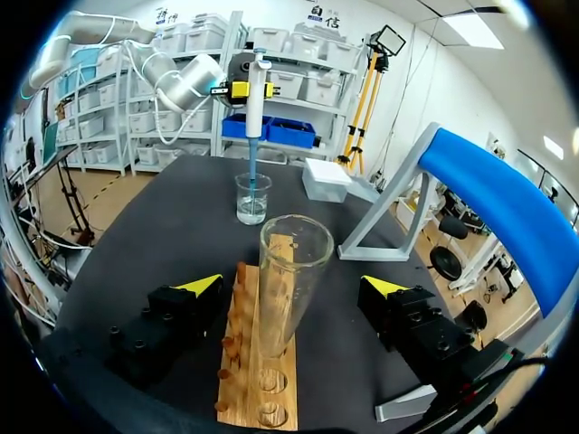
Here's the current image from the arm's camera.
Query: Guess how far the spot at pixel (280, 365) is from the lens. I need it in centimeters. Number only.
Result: 11
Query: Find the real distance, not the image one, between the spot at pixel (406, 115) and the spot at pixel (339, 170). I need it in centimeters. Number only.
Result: 234
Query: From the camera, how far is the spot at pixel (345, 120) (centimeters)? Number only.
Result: 154
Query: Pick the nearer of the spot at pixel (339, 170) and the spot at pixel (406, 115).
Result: spot at pixel (339, 170)
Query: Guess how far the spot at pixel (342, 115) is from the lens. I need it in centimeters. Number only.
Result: 152
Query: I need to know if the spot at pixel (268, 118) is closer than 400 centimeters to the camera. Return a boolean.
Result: True
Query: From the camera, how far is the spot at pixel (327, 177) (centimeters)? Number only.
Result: 46
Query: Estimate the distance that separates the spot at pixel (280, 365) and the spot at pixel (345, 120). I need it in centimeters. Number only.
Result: 178
